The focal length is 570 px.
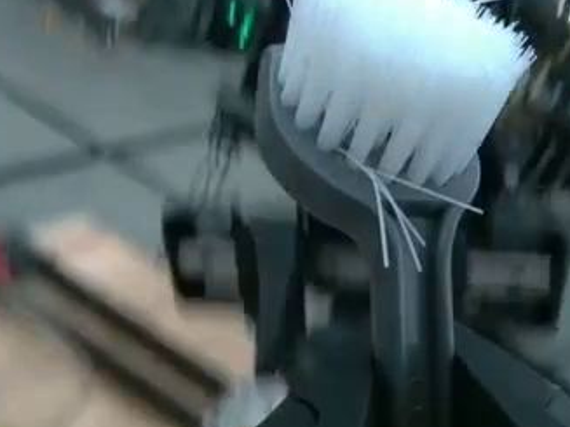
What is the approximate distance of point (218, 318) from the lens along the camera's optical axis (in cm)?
65.4

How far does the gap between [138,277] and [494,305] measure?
0.498 meters

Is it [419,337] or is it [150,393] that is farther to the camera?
[150,393]

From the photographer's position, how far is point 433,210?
8.4 centimetres

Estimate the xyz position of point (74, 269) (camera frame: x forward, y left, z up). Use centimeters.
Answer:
(63.6, 22.6, -6.1)

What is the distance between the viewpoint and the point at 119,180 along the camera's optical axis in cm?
257.3

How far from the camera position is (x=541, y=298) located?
241 millimetres

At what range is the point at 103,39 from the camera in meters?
4.076

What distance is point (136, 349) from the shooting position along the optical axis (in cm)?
56.4

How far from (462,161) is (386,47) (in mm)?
21

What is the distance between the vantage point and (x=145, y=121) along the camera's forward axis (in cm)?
321.2

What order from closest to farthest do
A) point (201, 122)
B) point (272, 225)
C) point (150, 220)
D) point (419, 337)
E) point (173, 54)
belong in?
point (419, 337), point (272, 225), point (150, 220), point (201, 122), point (173, 54)

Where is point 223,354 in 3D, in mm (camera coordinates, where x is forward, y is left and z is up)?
(603, 63, -150)

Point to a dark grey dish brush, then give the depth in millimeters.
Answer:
(394, 185), 86 millimeters

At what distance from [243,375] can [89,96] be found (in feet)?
9.544

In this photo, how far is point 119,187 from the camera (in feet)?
8.305

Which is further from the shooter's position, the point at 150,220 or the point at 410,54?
the point at 150,220
